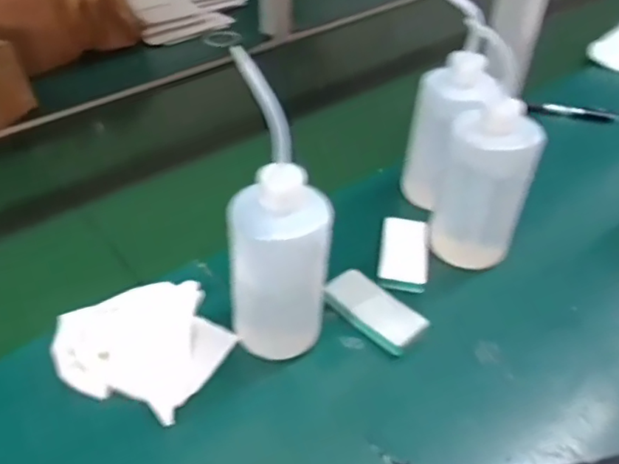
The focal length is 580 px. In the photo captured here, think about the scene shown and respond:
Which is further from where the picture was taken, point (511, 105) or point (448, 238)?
point (448, 238)

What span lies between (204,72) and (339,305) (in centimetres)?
65.9

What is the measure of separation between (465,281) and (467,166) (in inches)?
4.74

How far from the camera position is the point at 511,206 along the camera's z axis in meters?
0.554

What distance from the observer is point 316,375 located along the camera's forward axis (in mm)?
500

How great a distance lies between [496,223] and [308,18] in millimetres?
1353

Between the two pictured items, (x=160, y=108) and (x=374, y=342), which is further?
(x=160, y=108)

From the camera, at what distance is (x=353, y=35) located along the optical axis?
1.419m

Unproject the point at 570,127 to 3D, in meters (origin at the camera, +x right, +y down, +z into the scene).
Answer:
(0.345, -0.140, 0.815)

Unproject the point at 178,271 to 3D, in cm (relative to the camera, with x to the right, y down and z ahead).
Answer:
(-13.2, 4.0, 57.0)

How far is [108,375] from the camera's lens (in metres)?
0.464

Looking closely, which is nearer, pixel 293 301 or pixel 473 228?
pixel 293 301

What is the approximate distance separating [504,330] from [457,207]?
0.118 meters

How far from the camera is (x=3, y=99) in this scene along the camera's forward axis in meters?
0.744

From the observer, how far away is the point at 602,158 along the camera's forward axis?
2.561 feet

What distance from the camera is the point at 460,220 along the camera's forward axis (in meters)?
0.564

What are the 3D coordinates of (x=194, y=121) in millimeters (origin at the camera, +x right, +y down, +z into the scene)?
(-223, -214, 1090)

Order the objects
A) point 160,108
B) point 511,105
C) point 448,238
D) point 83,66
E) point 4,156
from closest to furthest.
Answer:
point 511,105 → point 448,238 → point 4,156 → point 83,66 → point 160,108

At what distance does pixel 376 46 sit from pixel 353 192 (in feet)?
2.606

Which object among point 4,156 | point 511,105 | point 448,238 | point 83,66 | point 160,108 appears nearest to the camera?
point 511,105

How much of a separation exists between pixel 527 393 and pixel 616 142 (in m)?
0.446

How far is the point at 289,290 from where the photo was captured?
18.33 inches

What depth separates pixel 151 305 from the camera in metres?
0.513
